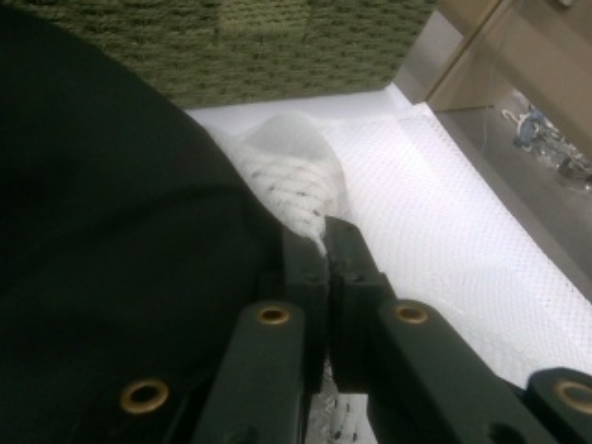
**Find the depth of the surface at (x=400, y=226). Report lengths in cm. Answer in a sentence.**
The camera sees the surface at (x=400, y=226) at a depth of 35.0 centimeters.

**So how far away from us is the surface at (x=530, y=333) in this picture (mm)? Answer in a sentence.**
The camera is separated from the surface at (x=530, y=333) by 333 millimeters.

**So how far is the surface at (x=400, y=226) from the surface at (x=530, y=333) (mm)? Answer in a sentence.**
The straight-line distance between the surface at (x=400, y=226) and the surface at (x=530, y=333) is 134 millimeters.

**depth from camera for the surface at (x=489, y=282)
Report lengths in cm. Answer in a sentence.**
From where the picture was taken, the surface at (x=489, y=282) is about 34.9 centimeters away.

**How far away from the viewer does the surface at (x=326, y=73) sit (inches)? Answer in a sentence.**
Looking through the camera, the surface at (x=326, y=73) is about 15.6 inches away.

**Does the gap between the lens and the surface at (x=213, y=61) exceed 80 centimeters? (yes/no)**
no

